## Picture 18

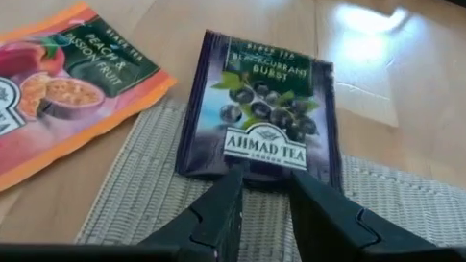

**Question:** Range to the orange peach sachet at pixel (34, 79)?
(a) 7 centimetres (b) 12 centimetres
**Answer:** (b)

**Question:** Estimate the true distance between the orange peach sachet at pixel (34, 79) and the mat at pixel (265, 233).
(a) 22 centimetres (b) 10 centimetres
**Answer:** (b)

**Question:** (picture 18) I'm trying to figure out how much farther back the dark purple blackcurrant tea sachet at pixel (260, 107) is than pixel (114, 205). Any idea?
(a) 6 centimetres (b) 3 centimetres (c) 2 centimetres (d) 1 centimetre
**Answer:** (b)

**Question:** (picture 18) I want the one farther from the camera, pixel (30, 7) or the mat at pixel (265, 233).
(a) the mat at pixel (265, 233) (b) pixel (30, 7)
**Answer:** (b)

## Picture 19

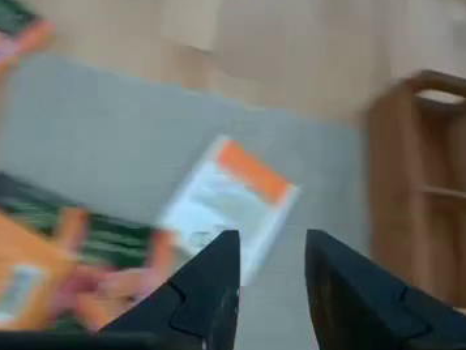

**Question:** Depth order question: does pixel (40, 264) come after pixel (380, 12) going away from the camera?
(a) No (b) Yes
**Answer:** (a)

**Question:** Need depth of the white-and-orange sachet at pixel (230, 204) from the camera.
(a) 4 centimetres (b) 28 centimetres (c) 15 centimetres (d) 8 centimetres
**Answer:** (b)

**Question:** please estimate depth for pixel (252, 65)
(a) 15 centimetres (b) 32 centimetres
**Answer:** (b)

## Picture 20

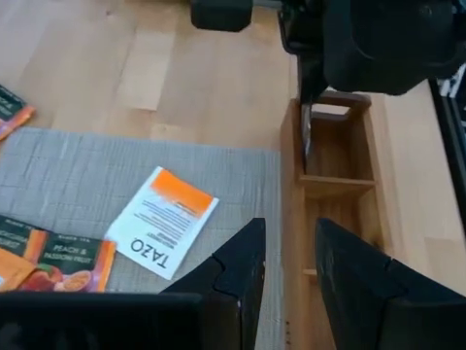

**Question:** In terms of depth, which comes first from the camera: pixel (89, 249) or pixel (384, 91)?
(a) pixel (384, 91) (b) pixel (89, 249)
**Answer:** (a)

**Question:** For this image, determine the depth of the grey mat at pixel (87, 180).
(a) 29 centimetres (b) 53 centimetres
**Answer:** (a)

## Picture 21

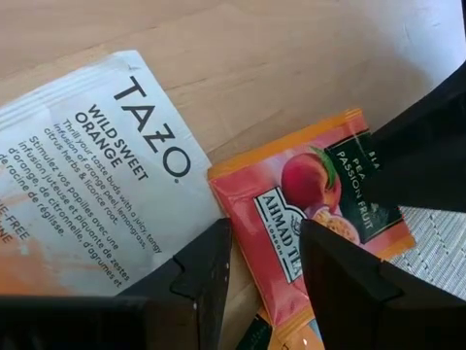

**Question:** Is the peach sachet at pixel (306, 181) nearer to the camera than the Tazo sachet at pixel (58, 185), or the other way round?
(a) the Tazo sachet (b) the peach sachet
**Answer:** (a)

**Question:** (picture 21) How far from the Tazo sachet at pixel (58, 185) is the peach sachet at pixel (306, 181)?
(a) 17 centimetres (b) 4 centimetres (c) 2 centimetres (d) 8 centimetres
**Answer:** (d)

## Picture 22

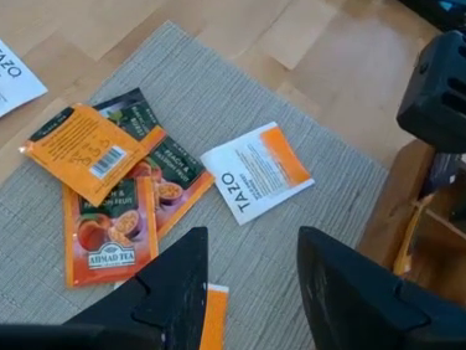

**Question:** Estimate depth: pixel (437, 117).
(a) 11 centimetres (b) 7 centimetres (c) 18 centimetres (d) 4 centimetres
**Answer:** (c)

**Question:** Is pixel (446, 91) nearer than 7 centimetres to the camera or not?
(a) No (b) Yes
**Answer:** (a)

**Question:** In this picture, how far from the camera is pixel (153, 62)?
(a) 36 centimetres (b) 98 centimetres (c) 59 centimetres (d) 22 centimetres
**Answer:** (a)

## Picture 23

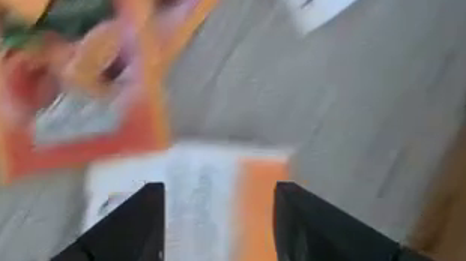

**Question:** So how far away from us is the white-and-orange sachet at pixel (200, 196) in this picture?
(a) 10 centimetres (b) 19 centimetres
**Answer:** (b)

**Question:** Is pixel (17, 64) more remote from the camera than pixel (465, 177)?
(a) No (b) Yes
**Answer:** (a)

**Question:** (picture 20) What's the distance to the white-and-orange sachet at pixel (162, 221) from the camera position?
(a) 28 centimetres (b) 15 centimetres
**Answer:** (a)

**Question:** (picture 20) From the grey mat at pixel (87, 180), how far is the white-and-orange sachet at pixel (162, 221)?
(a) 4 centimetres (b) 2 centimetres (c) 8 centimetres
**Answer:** (c)

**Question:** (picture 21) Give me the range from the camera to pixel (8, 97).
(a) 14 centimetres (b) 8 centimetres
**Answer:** (b)

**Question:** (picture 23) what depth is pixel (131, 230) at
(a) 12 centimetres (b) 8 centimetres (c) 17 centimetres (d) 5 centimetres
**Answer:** (b)

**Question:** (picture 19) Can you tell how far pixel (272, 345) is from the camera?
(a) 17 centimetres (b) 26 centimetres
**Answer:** (b)

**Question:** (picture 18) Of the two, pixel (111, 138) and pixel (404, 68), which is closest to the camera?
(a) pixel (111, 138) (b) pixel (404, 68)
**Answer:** (a)

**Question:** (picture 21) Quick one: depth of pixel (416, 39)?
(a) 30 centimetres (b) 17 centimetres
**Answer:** (b)

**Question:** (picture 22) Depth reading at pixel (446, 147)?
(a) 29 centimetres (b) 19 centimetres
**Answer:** (b)

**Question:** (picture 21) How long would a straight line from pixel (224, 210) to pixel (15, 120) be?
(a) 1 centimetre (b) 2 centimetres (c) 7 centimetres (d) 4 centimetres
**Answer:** (c)

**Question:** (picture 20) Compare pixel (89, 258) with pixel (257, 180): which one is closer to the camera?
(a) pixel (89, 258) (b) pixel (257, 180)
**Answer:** (a)

